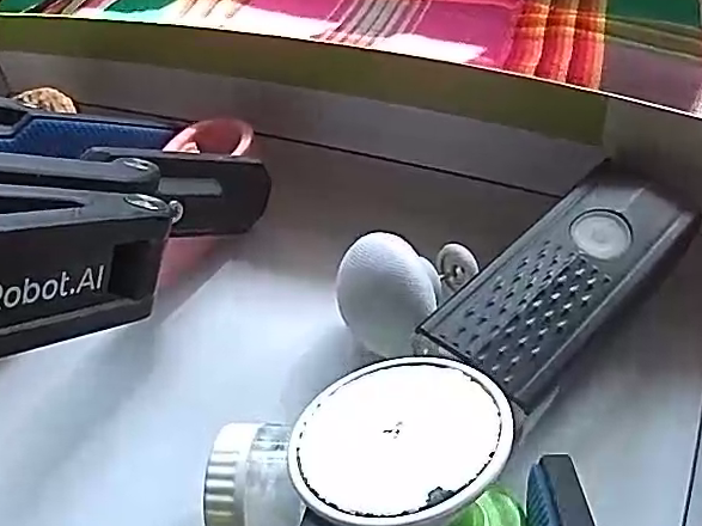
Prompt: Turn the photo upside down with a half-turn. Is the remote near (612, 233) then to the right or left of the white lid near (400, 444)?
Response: left

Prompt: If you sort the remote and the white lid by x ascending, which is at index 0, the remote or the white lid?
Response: the white lid

